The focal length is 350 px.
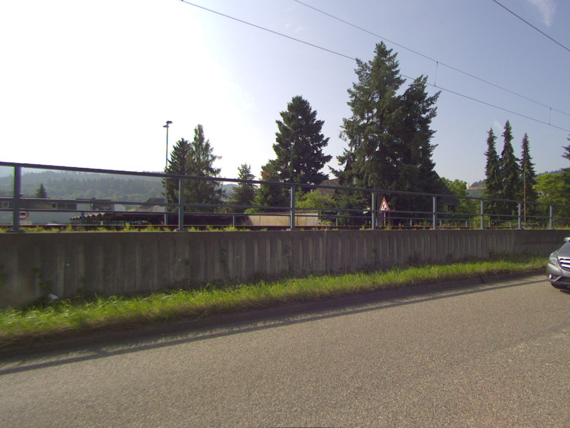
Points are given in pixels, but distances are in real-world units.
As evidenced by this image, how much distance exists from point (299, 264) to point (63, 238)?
13.9 ft

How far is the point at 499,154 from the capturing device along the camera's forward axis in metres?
47.7

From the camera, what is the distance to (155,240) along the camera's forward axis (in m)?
6.25

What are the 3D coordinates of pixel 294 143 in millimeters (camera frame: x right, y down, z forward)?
(1804, -12576, 65522)

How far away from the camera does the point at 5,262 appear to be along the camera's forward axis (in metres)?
5.30

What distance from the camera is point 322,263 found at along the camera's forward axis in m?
7.89

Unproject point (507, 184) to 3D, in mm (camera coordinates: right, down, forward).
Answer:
(30565, -3951, 46386)

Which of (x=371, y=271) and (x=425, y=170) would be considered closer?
(x=371, y=271)

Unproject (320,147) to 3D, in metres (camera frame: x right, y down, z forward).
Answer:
(7.41, -13.15, 71.60)

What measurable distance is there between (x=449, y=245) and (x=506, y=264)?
154cm

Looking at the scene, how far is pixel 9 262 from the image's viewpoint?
5345 mm

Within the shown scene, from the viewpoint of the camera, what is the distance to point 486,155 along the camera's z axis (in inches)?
1915

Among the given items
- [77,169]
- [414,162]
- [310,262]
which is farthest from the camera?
[414,162]

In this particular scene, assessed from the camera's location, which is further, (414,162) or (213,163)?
(213,163)

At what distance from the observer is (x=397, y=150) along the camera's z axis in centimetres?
3386

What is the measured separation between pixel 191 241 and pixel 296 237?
2221 millimetres

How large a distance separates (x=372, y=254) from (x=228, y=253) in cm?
372

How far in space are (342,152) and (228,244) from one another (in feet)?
101

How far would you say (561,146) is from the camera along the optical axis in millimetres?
55519

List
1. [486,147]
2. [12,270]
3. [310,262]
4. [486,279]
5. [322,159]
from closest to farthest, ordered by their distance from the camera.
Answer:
[12,270], [310,262], [486,279], [486,147], [322,159]

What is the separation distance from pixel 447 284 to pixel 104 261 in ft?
22.2

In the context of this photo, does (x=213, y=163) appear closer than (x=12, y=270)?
No

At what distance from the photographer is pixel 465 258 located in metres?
10.1
